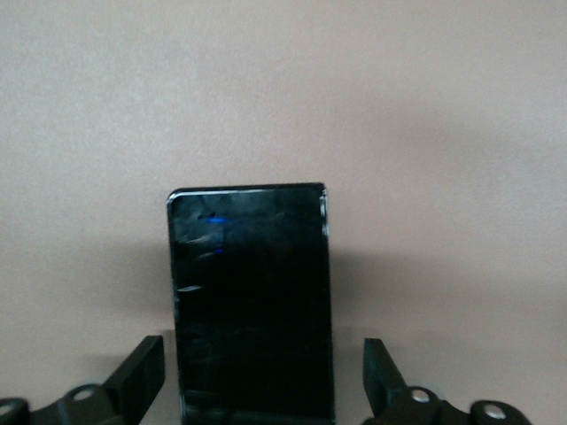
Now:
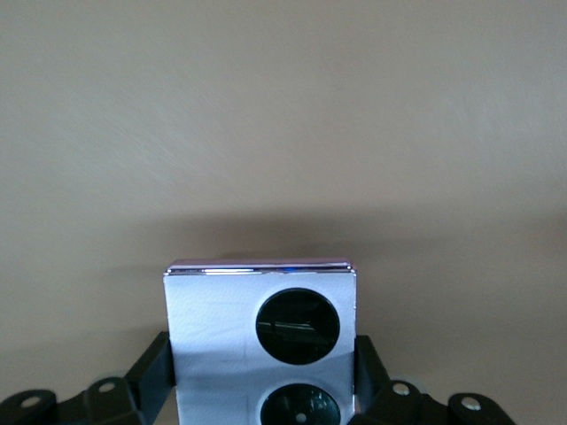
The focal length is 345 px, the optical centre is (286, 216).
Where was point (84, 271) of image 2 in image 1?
out of view
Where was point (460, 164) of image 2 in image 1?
[431, 89]
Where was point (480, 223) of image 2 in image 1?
[443, 166]
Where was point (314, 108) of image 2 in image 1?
out of view
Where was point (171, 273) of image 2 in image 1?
moved
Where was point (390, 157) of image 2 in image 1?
[351, 56]
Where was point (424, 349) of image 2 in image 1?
[349, 302]
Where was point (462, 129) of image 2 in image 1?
[440, 49]
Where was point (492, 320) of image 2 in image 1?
[436, 287]
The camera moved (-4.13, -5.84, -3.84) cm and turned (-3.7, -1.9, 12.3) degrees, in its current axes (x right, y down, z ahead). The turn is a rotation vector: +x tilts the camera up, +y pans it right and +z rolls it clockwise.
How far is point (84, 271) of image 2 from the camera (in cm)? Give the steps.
In image 1: out of view, so can't triangulate
Depth by eye ~ 17.5 cm
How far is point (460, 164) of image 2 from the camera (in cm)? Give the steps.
In image 1: (431, 89)
Lens distortion: small
Without the rotation = (431, 89) rotated by (3.7, 1.9, -12.3) degrees = (415, 30)
Disparity in y = 30 - 164 = -134 px
Pixels from centre = 30 - 216 = -186 px
Depth = (focal length * move down - pixels from centre * move ahead) / disparity = (345 * (-5.84) - (-186) * (-3.84)) / (-134) = (-2014.8 - 714.24) / (-134) = -2729.04 / (-134) = 20.4 cm
